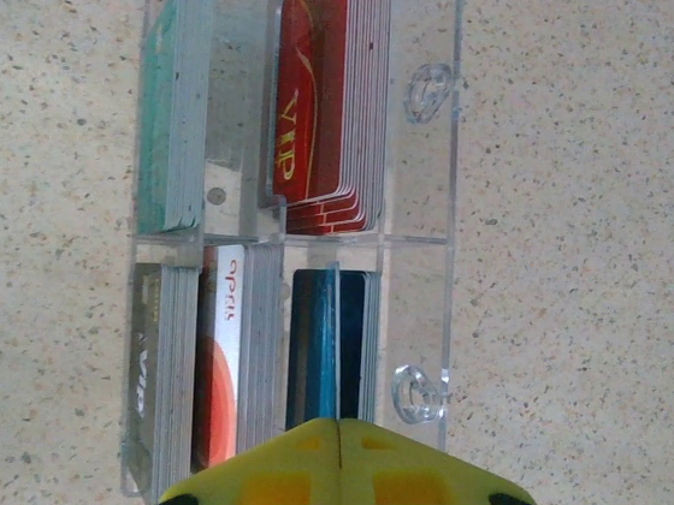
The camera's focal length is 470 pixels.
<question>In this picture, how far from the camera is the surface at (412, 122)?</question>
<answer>244 mm</answer>
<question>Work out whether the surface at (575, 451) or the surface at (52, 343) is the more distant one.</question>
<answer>the surface at (575, 451)</answer>
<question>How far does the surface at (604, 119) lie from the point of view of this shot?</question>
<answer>278 mm</answer>
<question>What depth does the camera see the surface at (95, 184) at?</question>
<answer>202 mm</answer>
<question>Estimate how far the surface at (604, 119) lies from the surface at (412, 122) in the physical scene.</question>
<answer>124 mm</answer>
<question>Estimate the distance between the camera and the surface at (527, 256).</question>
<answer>260 mm</answer>
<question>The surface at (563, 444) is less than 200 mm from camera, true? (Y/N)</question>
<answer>N</answer>
